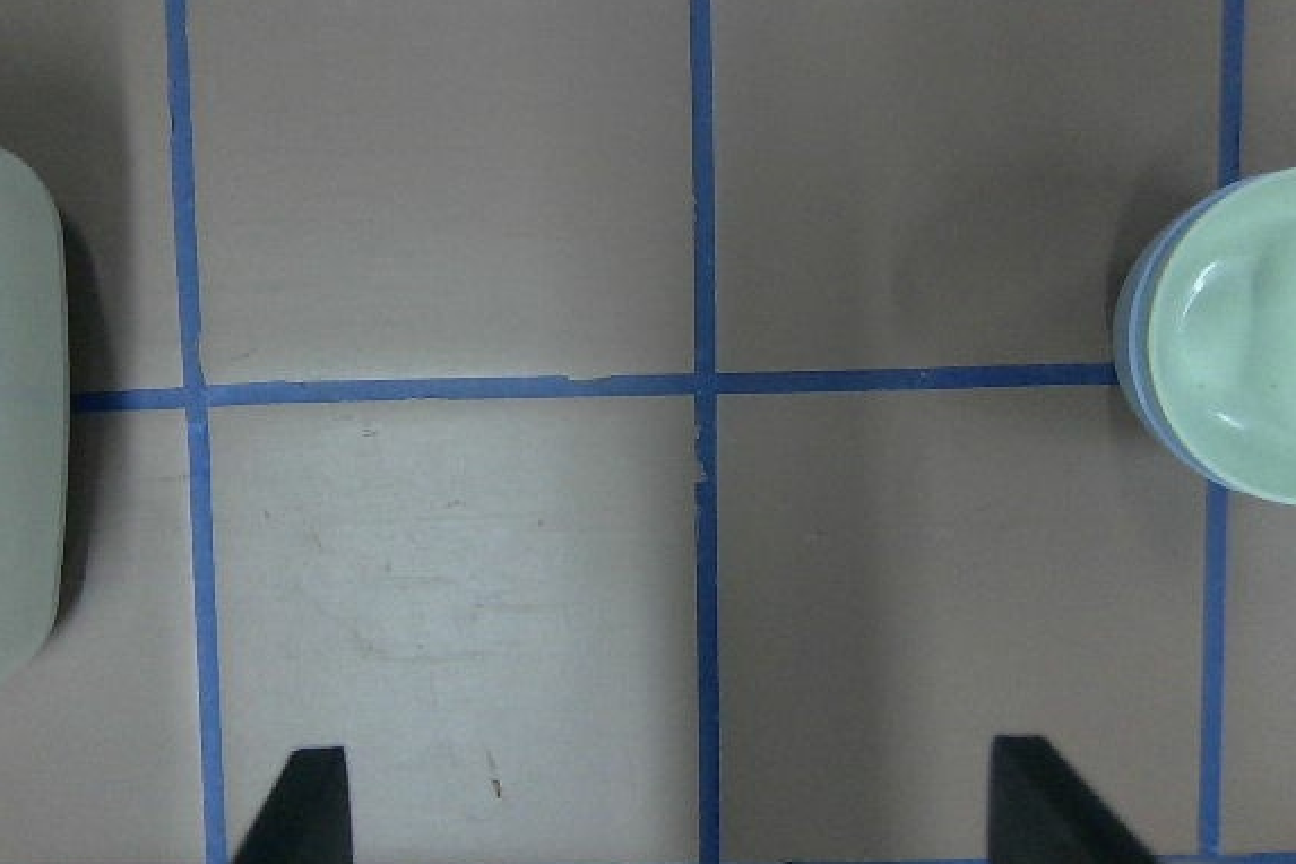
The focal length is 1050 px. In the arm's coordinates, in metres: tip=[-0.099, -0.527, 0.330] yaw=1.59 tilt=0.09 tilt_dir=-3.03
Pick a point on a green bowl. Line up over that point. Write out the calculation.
Green bowl: at (1238, 329)
Spot straight below the gripper: (619, 491)
Offset right in the picture ~ 0.281 m
Offset up in the picture ~ 0.070 m
Picture right, in the arm's axes = (cos(yaw), sin(yaw)) = (cos(1.59), sin(1.59)) = (-0.019, 1.000)
Picture up, in the arm's axes = (-sin(yaw), cos(yaw)) = (-1.000, -0.019)
Move = offset right * picture right + offset up * picture up = 0.281 * (-0.019, 1.000) + 0.070 * (-1.000, -0.019) = (-0.075, 0.280) m
New position = tip + move = (-0.099, -0.527) + (-0.075, 0.280) = (-0.174, -0.247) m
Length of the move = sqrt((-0.075)**2 + 0.280**2) = 0.290 m
Lined up already (within 0.02 m)? 0.290 >= 0.02, so no
